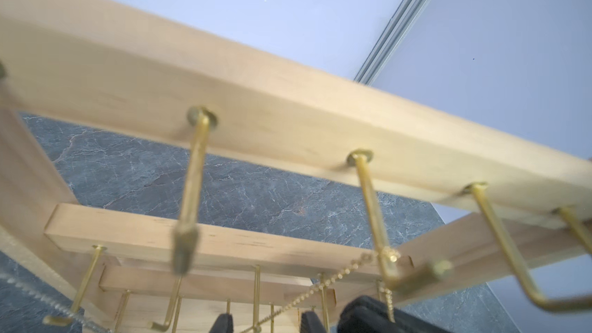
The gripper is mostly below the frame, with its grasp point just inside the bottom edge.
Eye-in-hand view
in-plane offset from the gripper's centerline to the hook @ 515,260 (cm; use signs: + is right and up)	(7, 5)
